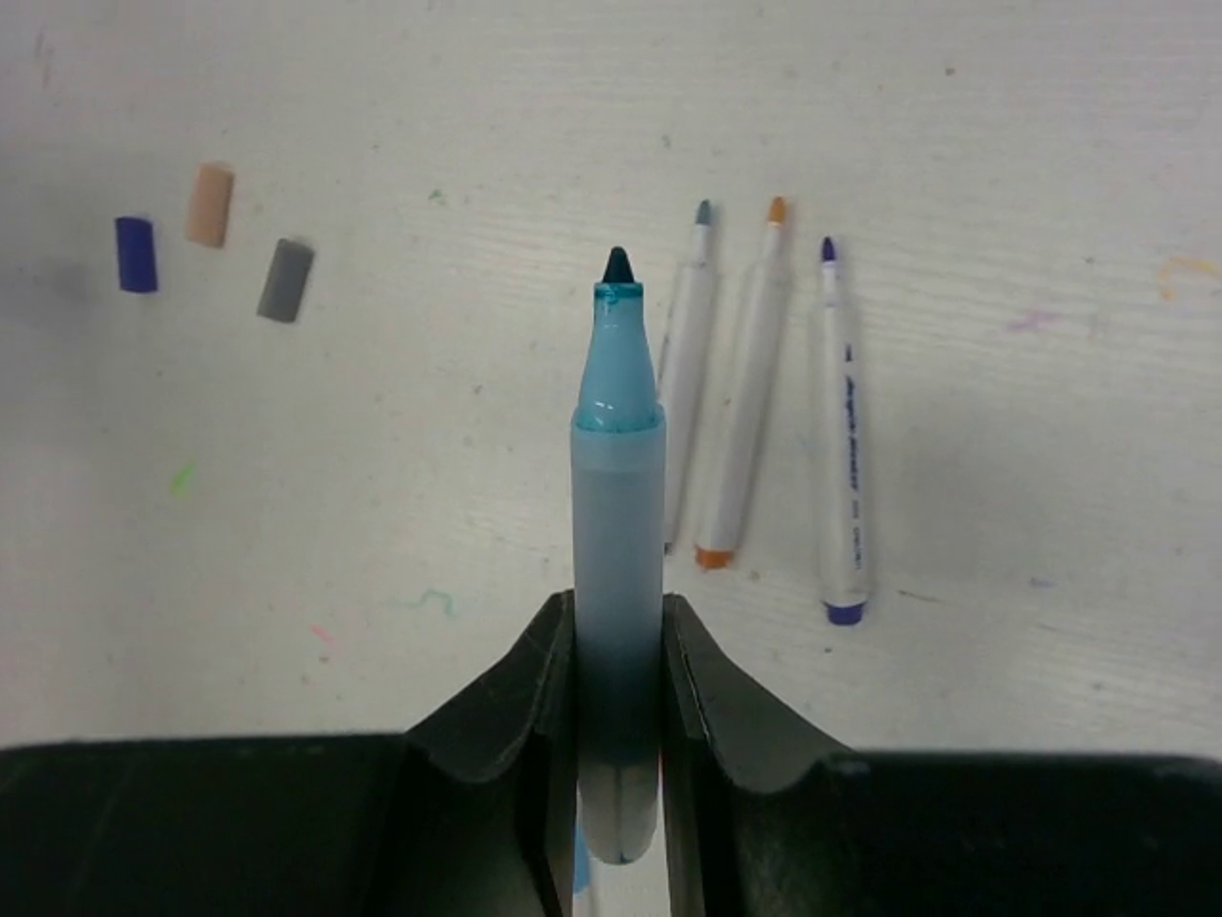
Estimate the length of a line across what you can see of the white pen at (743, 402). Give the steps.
Actual size ≈ 11.1 cm
Endpoints: (712, 567), (783, 202)
Size in the image = √((783 − 712)² + (567 − 202)²) = 372 px
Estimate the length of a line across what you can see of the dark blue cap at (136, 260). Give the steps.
Actual size ≈ 3.2 cm
Endpoints: (133, 216), (139, 294)
Size in the image = √((139 − 133)² + (294 − 216)²) = 78 px
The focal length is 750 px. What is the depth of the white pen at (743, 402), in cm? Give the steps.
Distance from the camera = focal length × actual size / size in the image = 750 × 11.1 / 372 = 22.4 cm
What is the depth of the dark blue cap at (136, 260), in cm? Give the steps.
Distance from the camera = focal length × actual size / size in the image = 750 × 3.2 / 78 = 30.8 cm
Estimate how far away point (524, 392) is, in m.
0.260
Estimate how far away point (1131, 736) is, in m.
0.203
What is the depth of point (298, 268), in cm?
28.6
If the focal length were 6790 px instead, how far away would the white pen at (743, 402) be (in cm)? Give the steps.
Distance from the camera = focal length × actual size / size in the image = 6790 × 11.1 / 372 = 202.6 cm
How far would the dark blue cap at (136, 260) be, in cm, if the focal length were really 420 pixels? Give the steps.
Distance from the camera = focal length × actual size / size in the image = 420 × 3.2 / 78 = 17.2 cm
